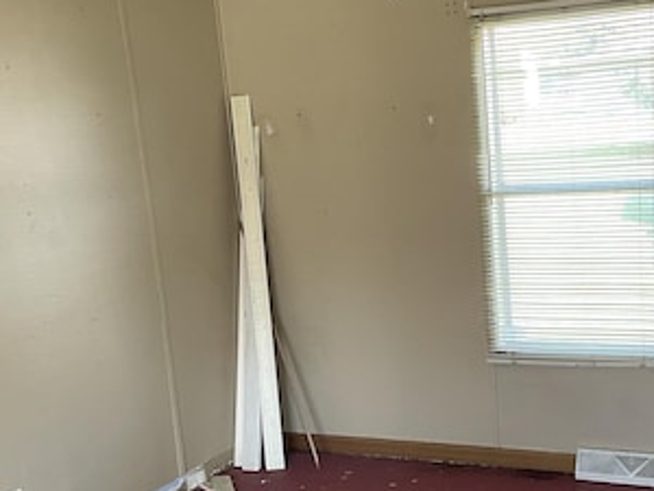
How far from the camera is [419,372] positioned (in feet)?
14.2

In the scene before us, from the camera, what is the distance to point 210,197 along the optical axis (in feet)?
14.6

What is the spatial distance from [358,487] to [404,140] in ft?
5.06

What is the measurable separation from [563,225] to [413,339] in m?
0.90

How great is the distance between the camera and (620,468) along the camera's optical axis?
12.6ft

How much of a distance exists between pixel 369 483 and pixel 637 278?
1475mm

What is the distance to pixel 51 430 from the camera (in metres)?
3.53

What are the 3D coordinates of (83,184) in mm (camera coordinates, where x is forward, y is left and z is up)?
(3756, 913, 224)

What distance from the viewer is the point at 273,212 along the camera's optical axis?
461 cm

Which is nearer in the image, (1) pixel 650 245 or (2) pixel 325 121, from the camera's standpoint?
(1) pixel 650 245

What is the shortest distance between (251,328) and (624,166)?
1.89 m

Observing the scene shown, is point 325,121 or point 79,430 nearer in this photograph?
point 79,430

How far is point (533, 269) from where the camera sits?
4007 mm

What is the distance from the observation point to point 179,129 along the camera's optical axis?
429 cm

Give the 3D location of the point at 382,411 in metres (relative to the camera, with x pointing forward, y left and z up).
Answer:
(4.46, -0.27, -0.79)

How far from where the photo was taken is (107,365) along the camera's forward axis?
3.80 metres

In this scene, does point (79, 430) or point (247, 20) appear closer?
point (79, 430)

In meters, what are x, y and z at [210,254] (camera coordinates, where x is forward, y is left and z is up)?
(4.44, 0.53, -0.05)

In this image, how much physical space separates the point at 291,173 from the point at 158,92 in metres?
0.72

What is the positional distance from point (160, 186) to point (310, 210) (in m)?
0.73

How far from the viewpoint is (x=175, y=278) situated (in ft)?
13.8
